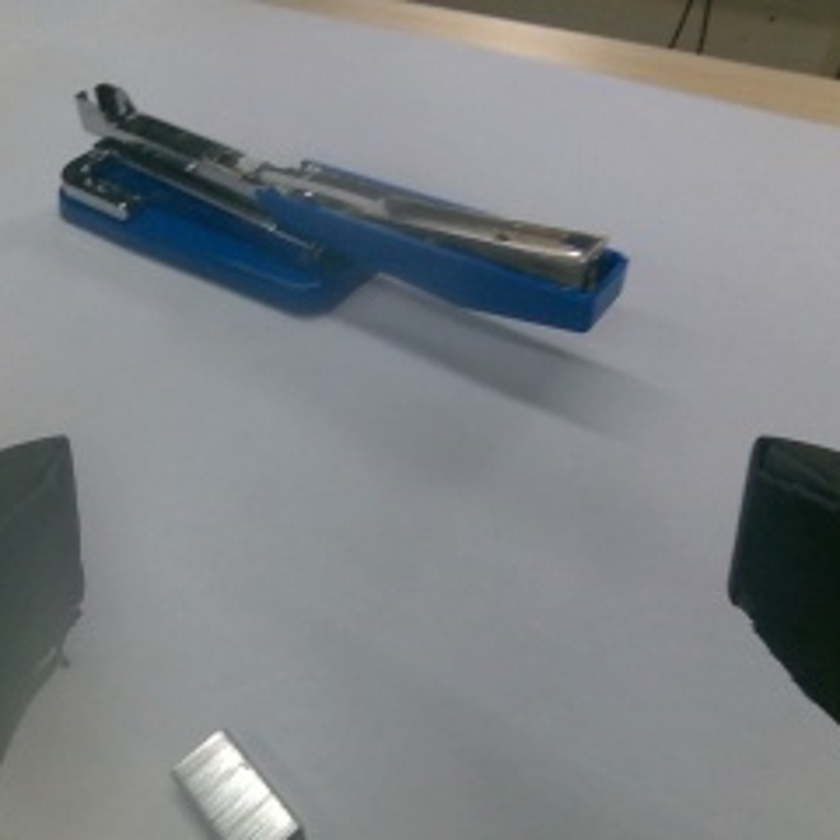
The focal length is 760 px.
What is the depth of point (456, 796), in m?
0.141
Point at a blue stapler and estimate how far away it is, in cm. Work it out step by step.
Pixel: (288, 232)
Opposite edges: (312, 314), (354, 177)
Apparent size = √((354 − 312)² + (314 − 177)²) = 143 px
Physical size ≈ 4.5 cm
Depth = focal length × physical size ÷ apparent size = 760 × 4.5 ÷ 143 = 23.9 cm
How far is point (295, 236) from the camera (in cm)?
24.2
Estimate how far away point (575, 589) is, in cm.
17.0
